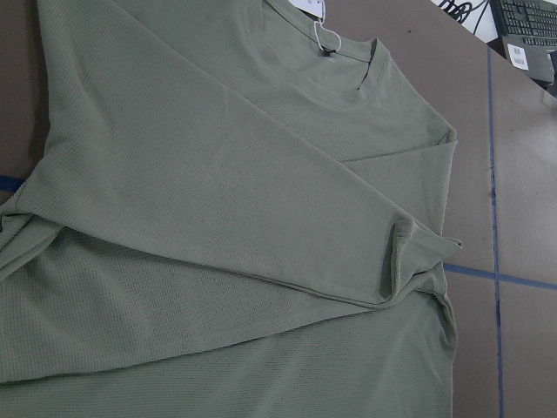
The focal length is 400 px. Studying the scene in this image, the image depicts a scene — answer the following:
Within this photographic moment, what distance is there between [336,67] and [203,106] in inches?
7.44

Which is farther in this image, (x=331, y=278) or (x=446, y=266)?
(x=446, y=266)

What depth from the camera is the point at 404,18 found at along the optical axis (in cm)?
57.0

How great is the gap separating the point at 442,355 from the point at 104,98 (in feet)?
1.573

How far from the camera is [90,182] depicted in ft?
0.977

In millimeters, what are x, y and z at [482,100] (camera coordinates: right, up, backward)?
(338, 184, -671)

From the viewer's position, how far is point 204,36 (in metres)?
0.374

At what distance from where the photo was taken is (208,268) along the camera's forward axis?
0.342 meters

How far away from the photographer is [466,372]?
53.8cm

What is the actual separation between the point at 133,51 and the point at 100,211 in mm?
136

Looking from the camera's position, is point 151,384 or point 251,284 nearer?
point 151,384

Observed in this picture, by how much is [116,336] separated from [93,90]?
0.610 ft

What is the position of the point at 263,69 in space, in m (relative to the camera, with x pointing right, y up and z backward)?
(-0.016, 0.144, -0.409)

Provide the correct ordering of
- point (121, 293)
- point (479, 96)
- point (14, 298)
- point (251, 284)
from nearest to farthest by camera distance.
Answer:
point (14, 298) → point (121, 293) → point (251, 284) → point (479, 96)

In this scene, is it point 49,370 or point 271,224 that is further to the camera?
point 271,224

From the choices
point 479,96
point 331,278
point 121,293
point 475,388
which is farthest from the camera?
point 479,96

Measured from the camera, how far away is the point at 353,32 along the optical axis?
1.645ft

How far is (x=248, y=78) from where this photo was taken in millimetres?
397

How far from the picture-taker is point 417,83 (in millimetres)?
567

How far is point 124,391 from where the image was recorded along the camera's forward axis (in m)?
0.291

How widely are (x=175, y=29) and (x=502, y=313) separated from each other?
23.34 inches

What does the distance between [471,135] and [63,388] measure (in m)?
0.621

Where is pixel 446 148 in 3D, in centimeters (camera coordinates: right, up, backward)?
(23.3, 8.8, -56.4)
